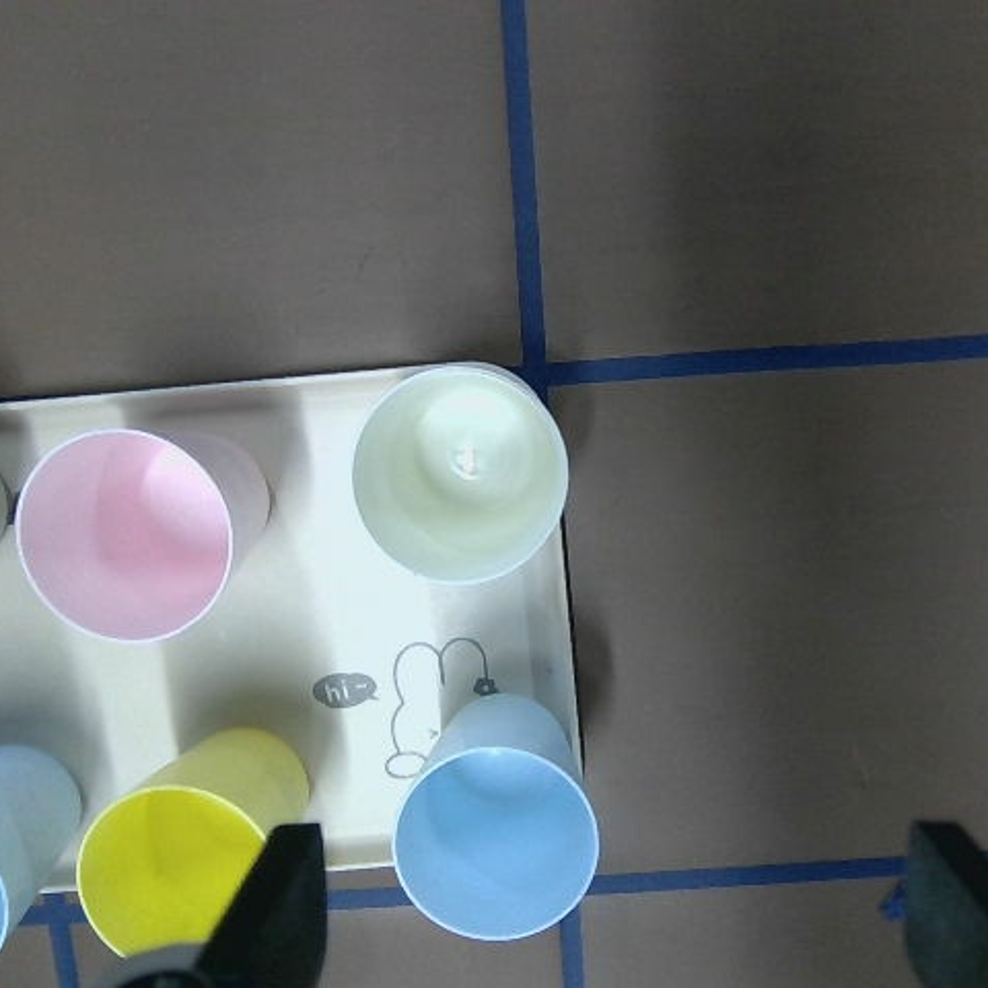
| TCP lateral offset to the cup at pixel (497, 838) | left: 0.037 meters |
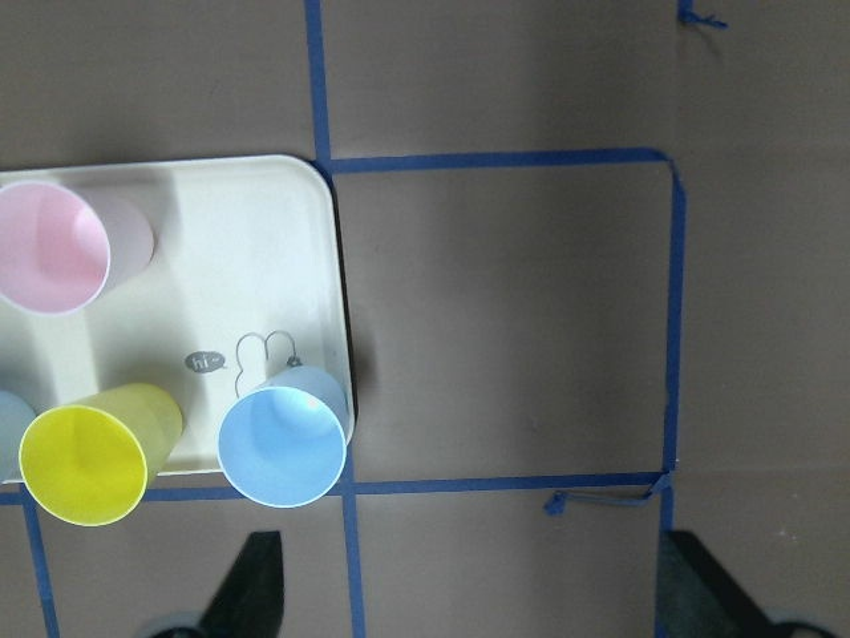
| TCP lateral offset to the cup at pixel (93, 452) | left: 0.240 meters |
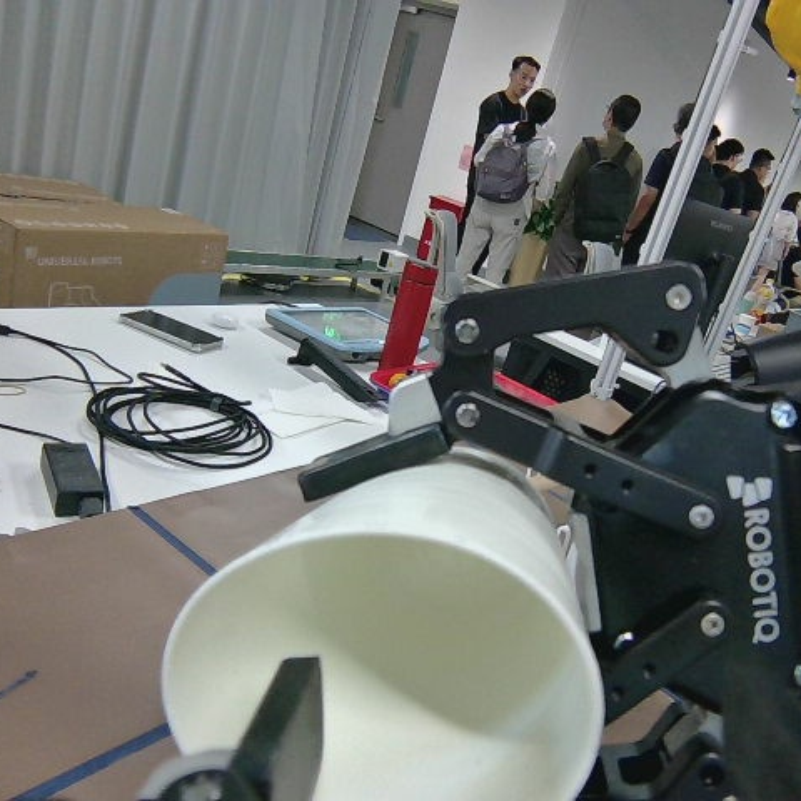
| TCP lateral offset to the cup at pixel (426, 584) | left: 0.022 meters |
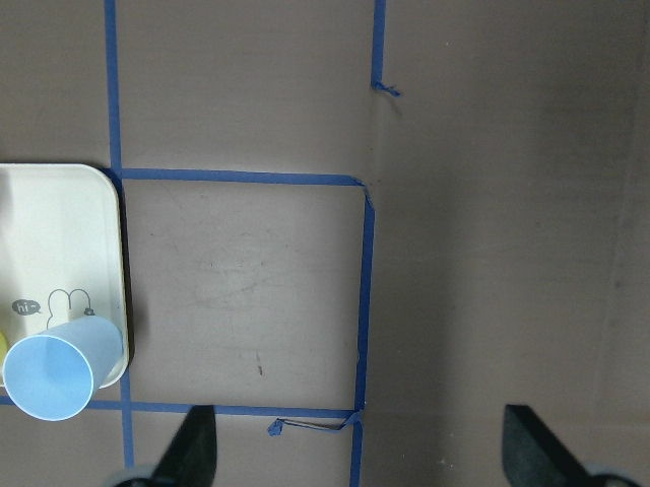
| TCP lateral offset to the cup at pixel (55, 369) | left: 0.269 meters |
